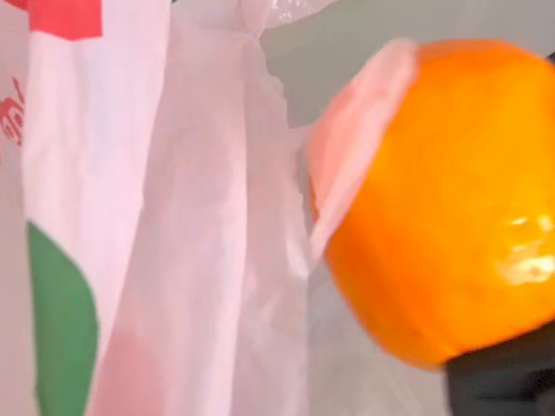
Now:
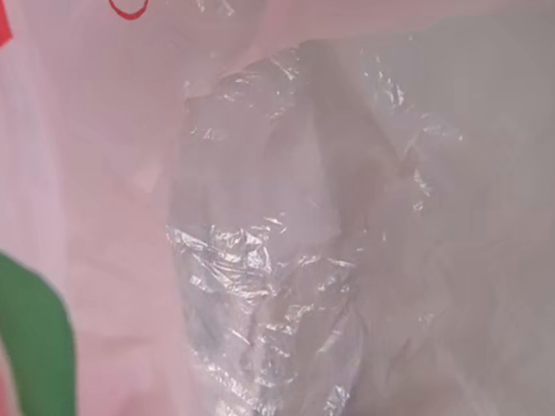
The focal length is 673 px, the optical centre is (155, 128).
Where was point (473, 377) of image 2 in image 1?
out of view
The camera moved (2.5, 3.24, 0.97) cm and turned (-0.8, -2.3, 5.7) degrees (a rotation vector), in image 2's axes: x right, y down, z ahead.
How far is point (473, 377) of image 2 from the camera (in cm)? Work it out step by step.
Same point in image 1: out of view, so can't triangulate
Depth ≈ 26.1 cm
